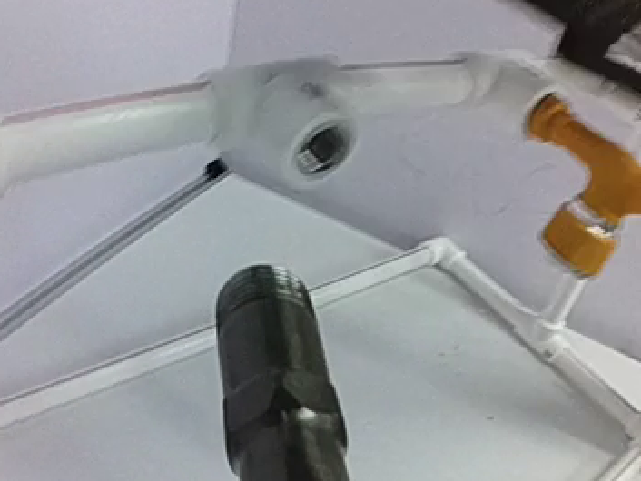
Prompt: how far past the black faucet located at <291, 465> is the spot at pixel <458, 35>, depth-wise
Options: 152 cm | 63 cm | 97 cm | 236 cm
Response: 63 cm

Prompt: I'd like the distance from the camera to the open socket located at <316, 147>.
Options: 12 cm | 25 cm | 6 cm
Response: 25 cm

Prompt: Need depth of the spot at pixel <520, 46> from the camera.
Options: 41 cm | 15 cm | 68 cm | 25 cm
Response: 68 cm

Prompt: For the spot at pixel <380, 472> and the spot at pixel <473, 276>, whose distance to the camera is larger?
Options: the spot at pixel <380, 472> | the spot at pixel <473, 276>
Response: the spot at pixel <473, 276>

